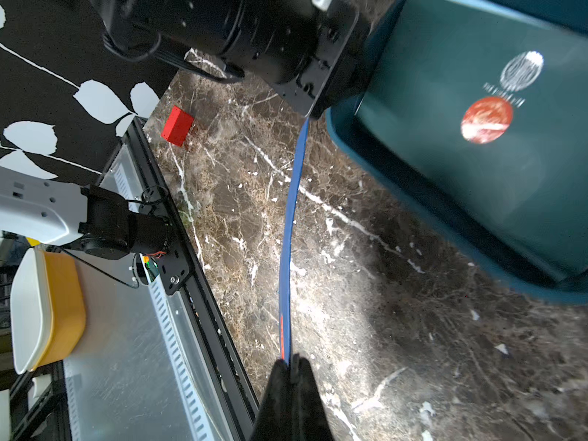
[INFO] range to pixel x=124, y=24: 4.4 in
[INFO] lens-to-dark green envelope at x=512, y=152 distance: 7.2 in
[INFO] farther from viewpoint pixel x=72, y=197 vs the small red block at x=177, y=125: the small red block at x=177, y=125
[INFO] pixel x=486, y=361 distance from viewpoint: 8.2 in
